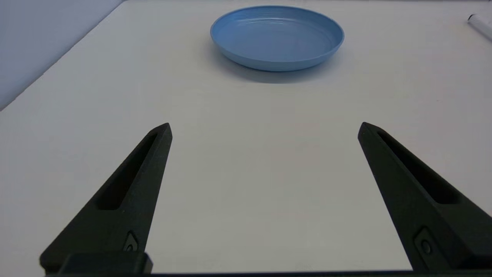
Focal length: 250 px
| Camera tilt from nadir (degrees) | 45 |
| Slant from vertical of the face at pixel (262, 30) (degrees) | 85 |
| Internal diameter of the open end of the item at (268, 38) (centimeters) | 19 |
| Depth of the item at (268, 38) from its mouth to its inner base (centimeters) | 2 |
